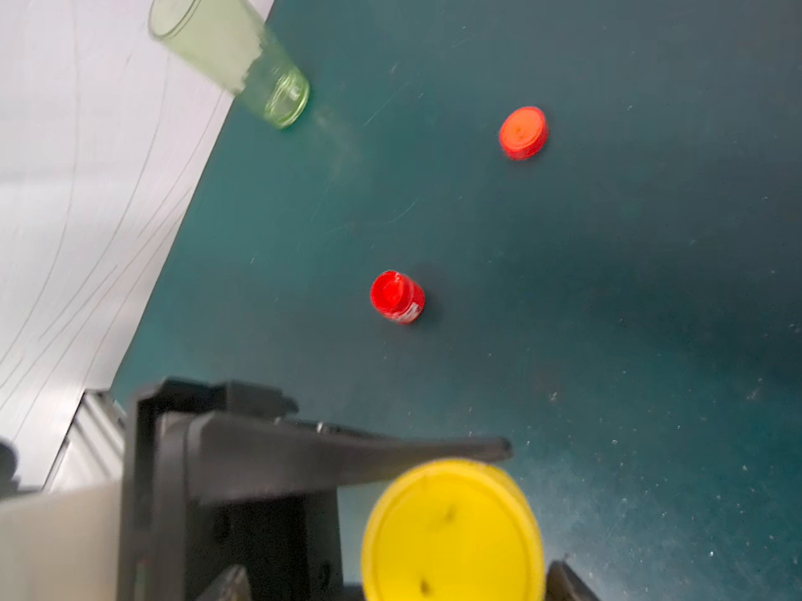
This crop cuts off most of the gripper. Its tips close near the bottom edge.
Q1. How far is the red lid seen at (524, 130) displaced sideways from the gripper fingers? (Unit: m) No need to be exact.
A1. 0.10 m right

Q2. Is the separation between the yellow lid seen at (452, 542) and the tool tip below 0.06 m? Answer yes or no.
A2. yes

Q3. up/down in my cam frame to face the red lid seen at (524, 130)
A3. up

Q4. Moving forward 0.7 m along where it's aimed, does the hand stay short of the red lid seen at (524, 130)? Answer yes or no.
A4. no

